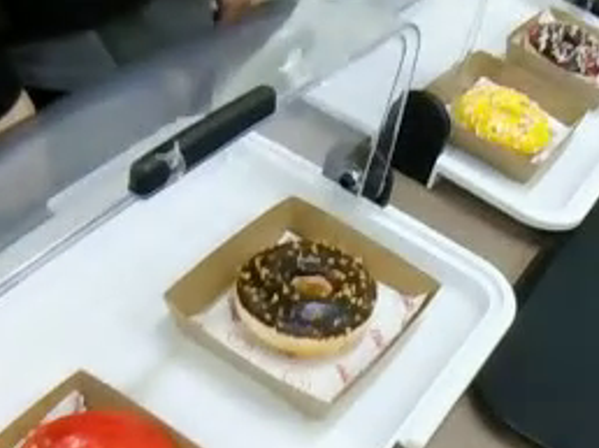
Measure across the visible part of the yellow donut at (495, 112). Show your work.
Real size ≈ 8.8 cm
Edges: (461, 99), (549, 135)
Apparent size = √((549 − 461)² + (135 − 99)²) = 95 px
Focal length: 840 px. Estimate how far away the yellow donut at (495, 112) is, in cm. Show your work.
Distance from the camera = focal length × real size / apparent size = 840 × 8.8 / 95 = 77.8 cm
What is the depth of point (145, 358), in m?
0.510
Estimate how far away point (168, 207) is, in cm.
60.6
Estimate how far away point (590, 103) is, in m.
0.856
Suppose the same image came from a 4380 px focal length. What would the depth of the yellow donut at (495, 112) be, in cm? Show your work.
Distance from the camera = focal length × real size / apparent size = 4380 × 8.8 / 95 = 405.7 cm
